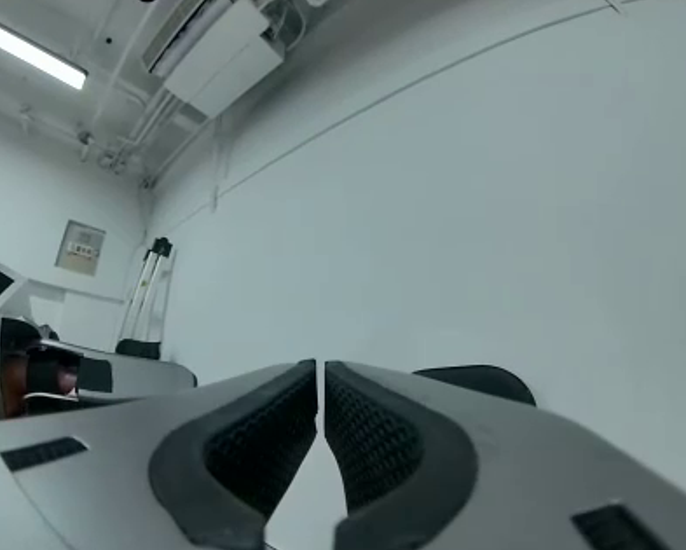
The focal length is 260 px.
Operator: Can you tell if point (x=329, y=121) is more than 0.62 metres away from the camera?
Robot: yes
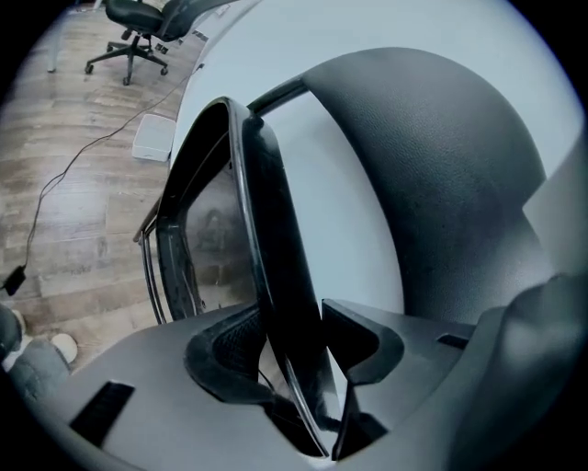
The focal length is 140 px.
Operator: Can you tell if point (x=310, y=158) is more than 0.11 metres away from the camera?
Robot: yes
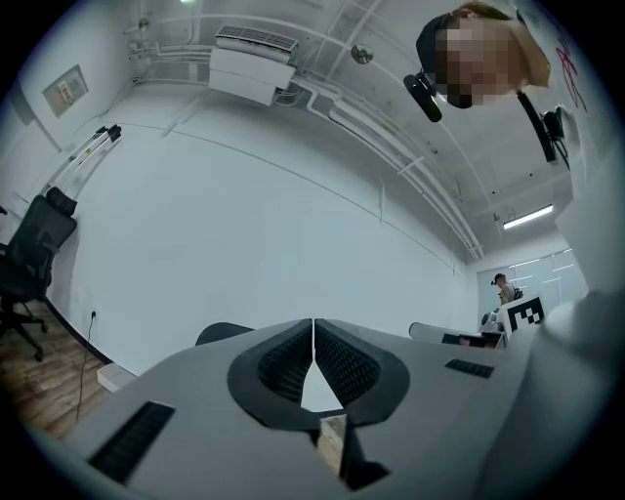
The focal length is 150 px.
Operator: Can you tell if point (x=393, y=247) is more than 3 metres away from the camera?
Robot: no
